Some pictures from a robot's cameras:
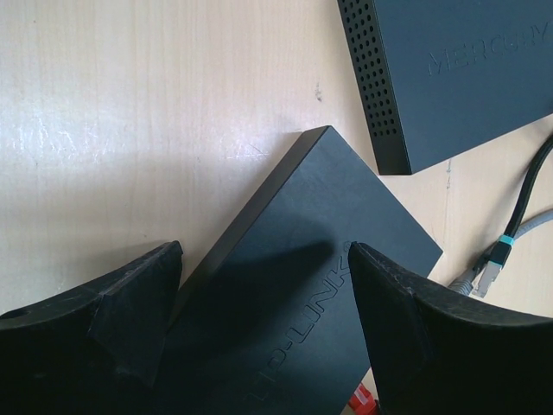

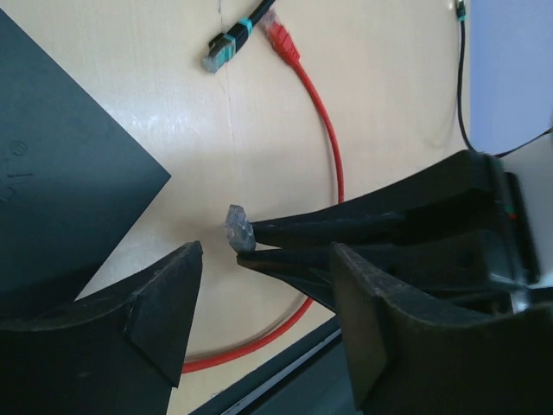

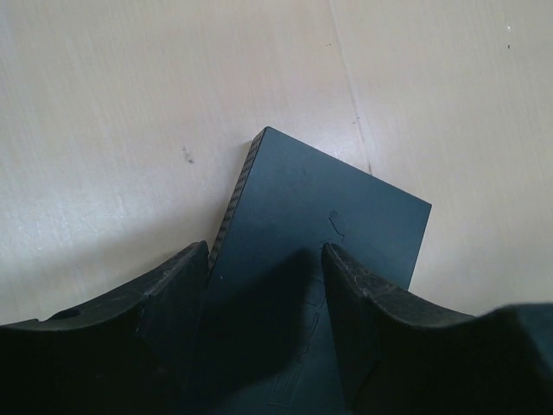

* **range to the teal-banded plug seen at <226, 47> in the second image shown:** 21 cm
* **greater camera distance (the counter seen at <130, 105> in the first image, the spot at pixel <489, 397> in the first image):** The counter seen at <130, 105> in the first image
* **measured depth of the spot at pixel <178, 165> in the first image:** 15 cm
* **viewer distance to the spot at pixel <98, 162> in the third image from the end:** 13 cm
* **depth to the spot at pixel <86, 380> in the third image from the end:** 8 cm
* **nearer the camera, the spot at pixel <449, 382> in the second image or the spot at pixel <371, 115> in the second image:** The spot at pixel <449, 382> in the second image
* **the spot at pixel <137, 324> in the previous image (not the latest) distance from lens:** 10 cm
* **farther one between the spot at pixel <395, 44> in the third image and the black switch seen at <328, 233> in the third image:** The spot at pixel <395, 44> in the third image
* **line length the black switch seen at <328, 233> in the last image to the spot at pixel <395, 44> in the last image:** 13 cm
